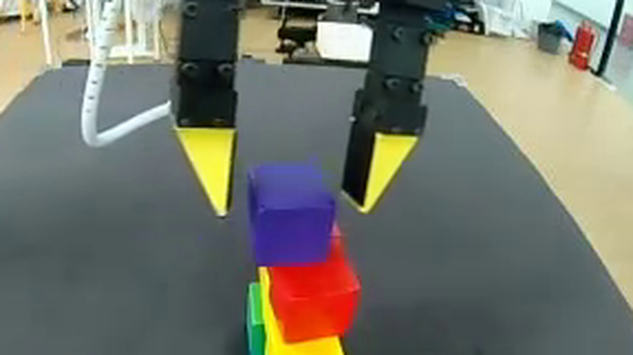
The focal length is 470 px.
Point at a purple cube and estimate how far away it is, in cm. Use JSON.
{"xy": [292, 199], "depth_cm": 18.0}
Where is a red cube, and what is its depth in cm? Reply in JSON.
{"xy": [312, 296], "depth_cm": 18.5}
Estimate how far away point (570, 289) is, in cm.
35.1
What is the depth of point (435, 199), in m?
0.442
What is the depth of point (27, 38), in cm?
317.3
